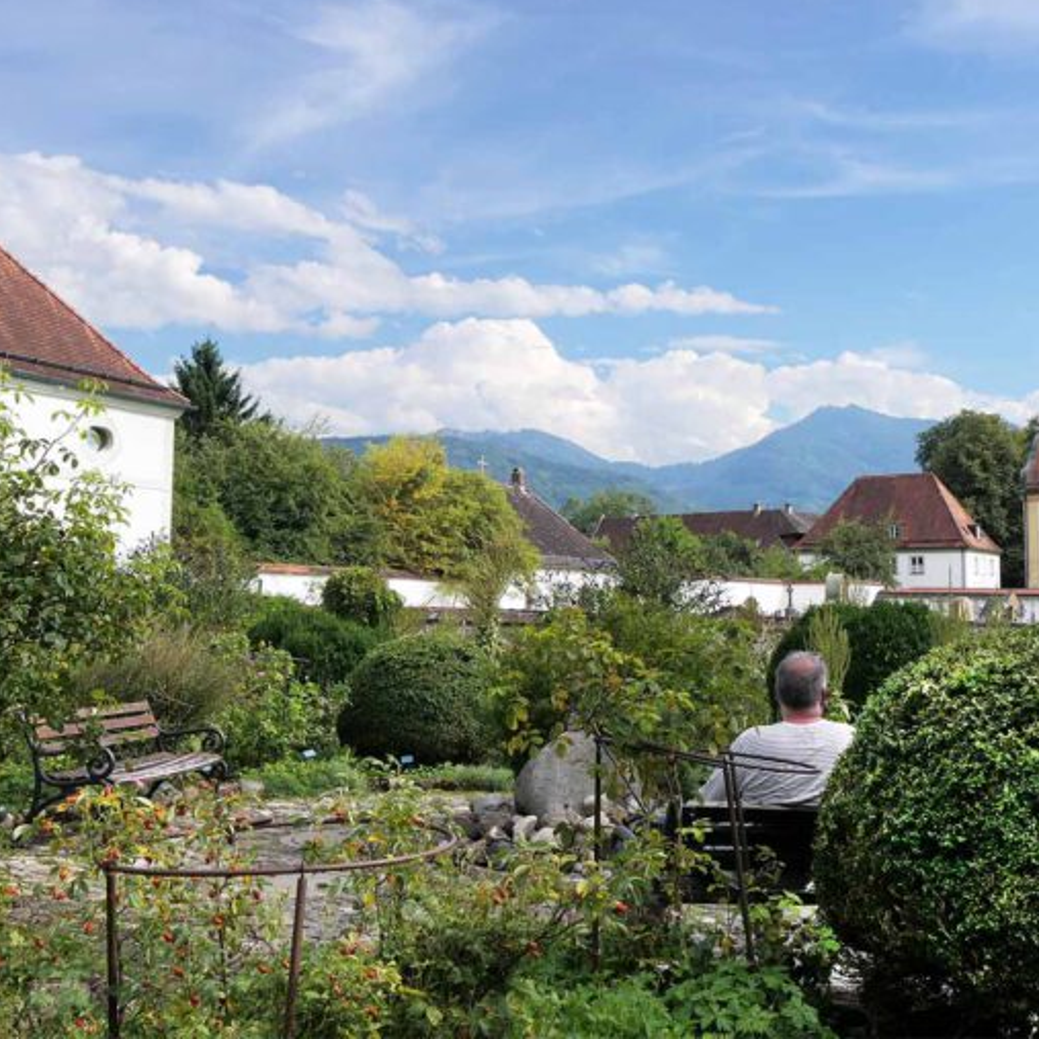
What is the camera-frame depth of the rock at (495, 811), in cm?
987.5
